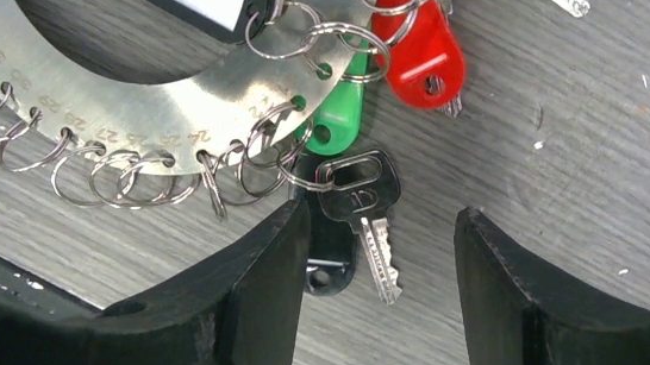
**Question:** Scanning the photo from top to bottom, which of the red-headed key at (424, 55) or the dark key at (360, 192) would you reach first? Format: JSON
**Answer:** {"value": "the red-headed key"}

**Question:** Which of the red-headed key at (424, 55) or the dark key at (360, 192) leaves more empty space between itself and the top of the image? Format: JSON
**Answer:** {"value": "the dark key"}

